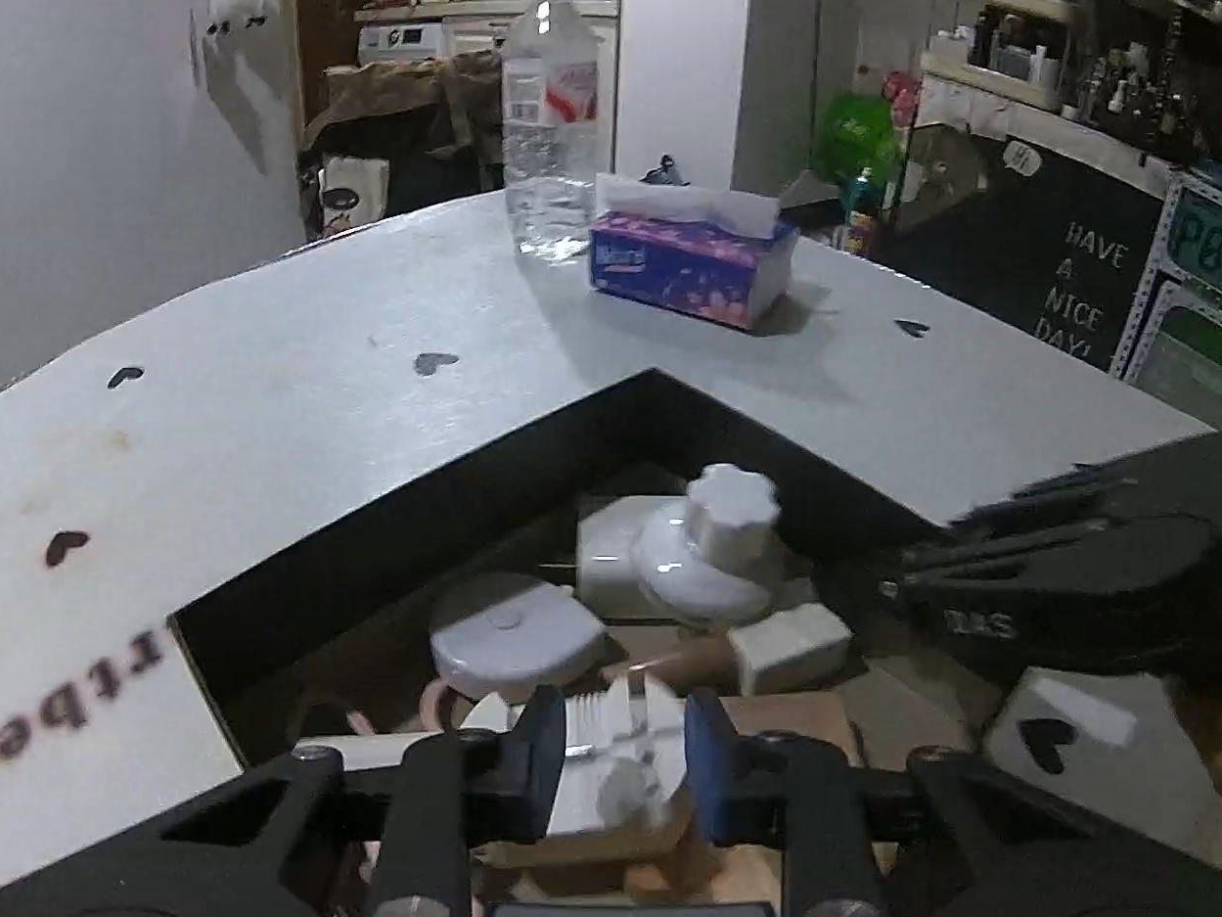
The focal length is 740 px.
**Question:** Can u tell how long the purple tissue box is
Give it in cm. A rough figure will do. Say it as you would aloud.
**Answer:** thirteen centimetres

**Question:** camera to the purple tissue box distance pls
Give it in cm. A rough figure will do. Say it as you would aloud.
**Answer:** forty-three centimetres

